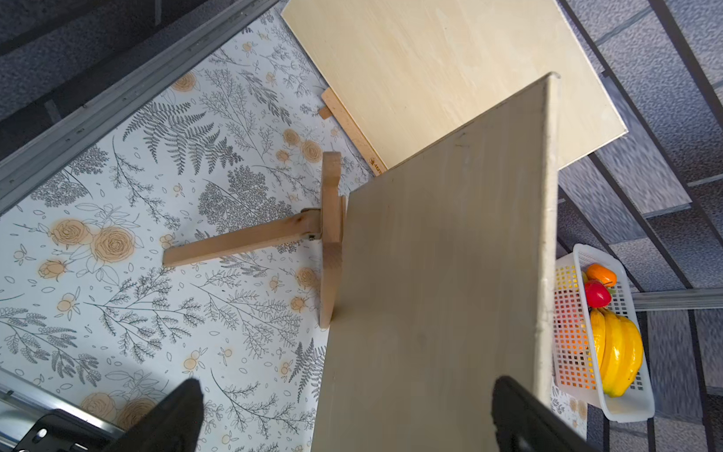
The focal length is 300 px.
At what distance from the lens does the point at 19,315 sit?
0.904 ft

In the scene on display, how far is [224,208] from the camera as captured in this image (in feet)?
1.34

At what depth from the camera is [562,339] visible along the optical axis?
0.73 meters

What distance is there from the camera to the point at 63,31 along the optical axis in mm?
283

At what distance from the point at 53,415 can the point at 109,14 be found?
1.309ft

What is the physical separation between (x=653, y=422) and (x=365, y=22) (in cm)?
103.6

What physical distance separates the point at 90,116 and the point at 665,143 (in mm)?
968

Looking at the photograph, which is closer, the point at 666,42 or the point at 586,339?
the point at 666,42

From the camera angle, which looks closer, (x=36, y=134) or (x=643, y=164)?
(x=36, y=134)

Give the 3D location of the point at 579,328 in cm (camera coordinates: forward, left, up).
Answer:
(69.9, -48.6, -21.4)

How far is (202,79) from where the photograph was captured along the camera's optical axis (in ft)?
1.41

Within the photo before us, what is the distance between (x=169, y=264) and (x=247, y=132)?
0.22 metres

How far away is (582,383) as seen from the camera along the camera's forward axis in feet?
2.22

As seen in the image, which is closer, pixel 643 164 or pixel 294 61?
pixel 294 61

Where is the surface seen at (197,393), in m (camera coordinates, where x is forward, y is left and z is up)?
(0.090, 0.051, -0.049)

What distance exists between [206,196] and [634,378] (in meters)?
0.98

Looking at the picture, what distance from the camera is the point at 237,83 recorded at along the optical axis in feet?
1.51

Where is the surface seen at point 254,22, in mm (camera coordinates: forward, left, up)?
(505, 188, 335)

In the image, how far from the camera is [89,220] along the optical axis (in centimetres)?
32.2

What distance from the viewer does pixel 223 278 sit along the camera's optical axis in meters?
0.39

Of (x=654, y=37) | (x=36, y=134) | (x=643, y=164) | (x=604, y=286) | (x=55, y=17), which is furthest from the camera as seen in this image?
(x=604, y=286)

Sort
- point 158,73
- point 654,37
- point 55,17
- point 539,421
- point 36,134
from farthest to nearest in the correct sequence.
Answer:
point 654,37
point 158,73
point 36,134
point 55,17
point 539,421

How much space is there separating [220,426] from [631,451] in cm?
93.3
